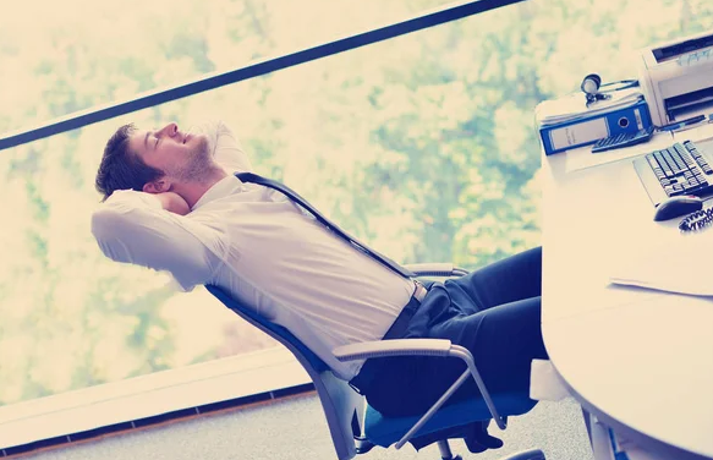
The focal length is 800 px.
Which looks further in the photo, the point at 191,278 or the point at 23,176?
the point at 23,176

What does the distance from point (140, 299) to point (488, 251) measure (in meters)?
1.50

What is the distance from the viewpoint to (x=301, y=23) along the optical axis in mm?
3200

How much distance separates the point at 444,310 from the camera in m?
1.92

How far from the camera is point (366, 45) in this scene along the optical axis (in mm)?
2757

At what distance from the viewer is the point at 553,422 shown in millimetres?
2578

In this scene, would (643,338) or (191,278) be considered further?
(191,278)

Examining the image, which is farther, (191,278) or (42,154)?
(42,154)

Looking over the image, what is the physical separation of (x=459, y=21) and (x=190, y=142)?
130 centimetres

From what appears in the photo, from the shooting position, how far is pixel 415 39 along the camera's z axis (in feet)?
9.85

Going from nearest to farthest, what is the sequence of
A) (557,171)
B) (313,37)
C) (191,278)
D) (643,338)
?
(643,338), (191,278), (557,171), (313,37)

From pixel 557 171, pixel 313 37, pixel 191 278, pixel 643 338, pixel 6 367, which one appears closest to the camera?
pixel 643 338

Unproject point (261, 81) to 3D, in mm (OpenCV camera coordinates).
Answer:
(-371, -577, 3098)

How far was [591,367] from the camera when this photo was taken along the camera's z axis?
1136 millimetres

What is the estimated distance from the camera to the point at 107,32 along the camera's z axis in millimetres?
3372

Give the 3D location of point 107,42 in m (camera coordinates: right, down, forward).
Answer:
(-1.06, -0.80, 3.38)

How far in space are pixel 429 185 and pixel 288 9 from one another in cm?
92

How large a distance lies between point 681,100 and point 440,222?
3.95ft

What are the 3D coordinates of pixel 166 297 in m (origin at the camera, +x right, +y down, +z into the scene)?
(-0.81, 0.29, 3.42)

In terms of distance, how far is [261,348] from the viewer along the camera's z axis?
3.39 metres

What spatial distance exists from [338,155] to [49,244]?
4.25ft

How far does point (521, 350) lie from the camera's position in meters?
1.66

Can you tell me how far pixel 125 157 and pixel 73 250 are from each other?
1433mm
